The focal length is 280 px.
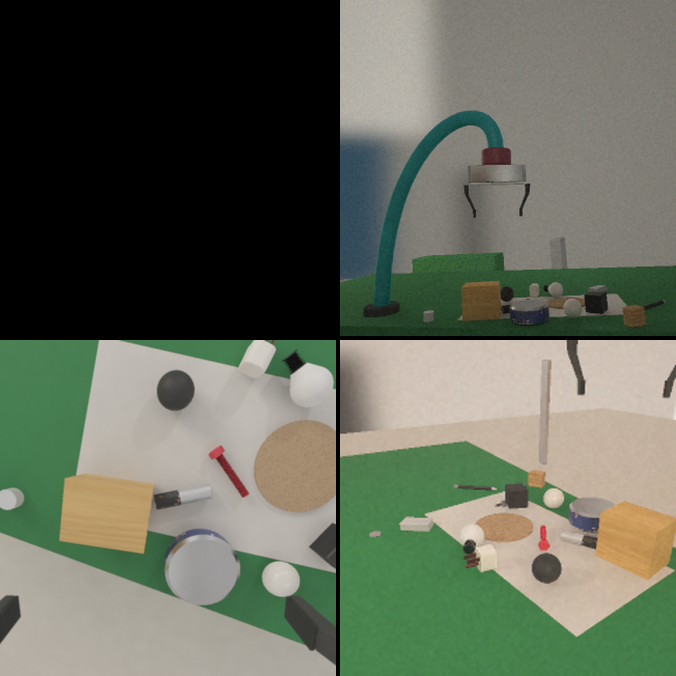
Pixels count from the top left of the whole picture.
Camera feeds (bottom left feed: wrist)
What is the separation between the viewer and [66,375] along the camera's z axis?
30.7cm

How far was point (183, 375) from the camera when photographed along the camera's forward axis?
279 mm

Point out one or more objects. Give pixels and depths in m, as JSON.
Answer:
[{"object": "coaster", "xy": [301, 466], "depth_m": 0.330}, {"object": "ball", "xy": [175, 390], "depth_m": 0.277}, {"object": "block", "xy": [106, 512], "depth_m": 0.264}, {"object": "can", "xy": [201, 567], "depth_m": 0.317}, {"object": "battery", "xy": [183, 496], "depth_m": 0.318}, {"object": "cap", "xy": [9, 498], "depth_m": 0.312}]

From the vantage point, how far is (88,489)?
0.259 m

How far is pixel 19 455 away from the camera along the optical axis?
32.2cm

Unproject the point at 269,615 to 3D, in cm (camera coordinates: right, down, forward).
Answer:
(12.9, 13.8, 36.9)

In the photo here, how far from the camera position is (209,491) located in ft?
1.044

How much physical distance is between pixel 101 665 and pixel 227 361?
3.743ft

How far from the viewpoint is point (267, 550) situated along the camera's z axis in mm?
352

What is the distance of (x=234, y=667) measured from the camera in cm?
109.6

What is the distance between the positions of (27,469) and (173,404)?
0.189 meters

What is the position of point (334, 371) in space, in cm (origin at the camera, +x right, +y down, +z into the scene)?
(17.9, -14.7, 31.7)

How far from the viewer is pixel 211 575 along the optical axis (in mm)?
319
